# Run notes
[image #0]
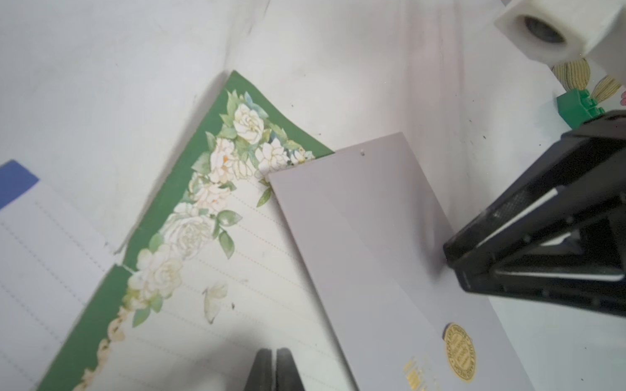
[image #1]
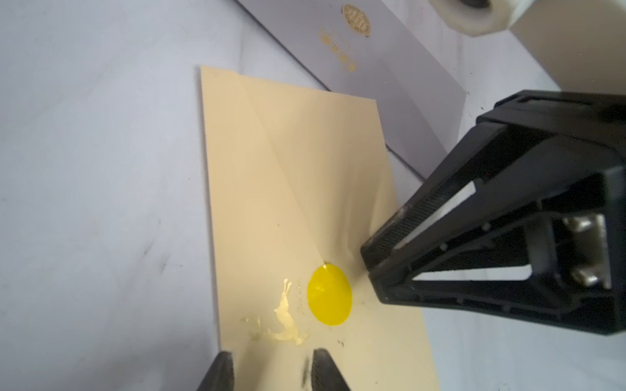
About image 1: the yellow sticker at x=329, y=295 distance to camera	13.2 cm
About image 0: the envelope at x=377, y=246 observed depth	14.3 cm
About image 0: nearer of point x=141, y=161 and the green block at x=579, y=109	point x=141, y=161
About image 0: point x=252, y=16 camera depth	14.8 cm
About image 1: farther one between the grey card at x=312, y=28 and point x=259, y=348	the grey card at x=312, y=28
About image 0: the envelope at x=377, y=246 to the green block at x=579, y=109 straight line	37.5 cm
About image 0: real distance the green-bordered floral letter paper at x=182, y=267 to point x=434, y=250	13.6 cm
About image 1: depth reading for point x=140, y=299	9.0 cm
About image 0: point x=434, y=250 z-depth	16.7 cm
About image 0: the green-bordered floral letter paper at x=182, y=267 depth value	9.0 cm
